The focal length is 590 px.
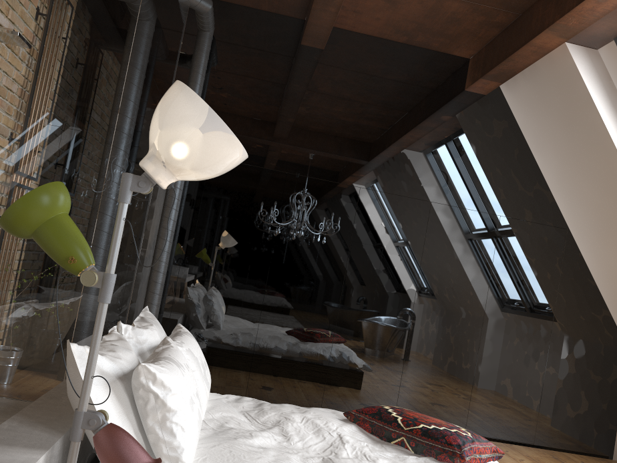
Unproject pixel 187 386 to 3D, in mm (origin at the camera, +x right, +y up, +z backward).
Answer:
(-451, -580, -2213)

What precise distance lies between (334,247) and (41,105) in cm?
359

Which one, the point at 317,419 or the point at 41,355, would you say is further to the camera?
the point at 317,419

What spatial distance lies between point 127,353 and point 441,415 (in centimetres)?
370

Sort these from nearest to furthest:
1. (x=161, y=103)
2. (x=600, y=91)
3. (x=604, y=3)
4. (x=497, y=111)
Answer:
(x=161, y=103) → (x=604, y=3) → (x=600, y=91) → (x=497, y=111)

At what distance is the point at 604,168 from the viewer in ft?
15.1

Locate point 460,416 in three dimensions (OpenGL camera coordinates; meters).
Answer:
(1.35, -1.65, -5.25)

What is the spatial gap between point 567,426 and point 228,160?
5055 millimetres

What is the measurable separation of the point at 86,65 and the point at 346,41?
352 centimetres

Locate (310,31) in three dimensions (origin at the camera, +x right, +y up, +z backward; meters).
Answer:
(0.02, 1.66, -4.92)

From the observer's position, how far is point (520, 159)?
5.44m

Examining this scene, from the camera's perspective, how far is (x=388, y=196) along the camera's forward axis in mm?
5267

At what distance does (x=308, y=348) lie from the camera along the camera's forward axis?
5.12 metres

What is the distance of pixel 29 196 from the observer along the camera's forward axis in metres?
1.41

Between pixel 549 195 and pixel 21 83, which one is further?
pixel 549 195

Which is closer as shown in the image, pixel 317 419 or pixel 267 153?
pixel 317 419

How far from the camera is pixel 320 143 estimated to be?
17.1 feet

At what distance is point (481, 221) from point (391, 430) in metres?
2.82

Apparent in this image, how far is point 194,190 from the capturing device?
16.6ft

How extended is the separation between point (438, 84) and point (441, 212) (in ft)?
3.82

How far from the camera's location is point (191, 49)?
16.8ft

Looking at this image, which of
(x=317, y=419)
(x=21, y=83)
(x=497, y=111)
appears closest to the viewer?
(x=21, y=83)

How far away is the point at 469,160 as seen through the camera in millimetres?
5377
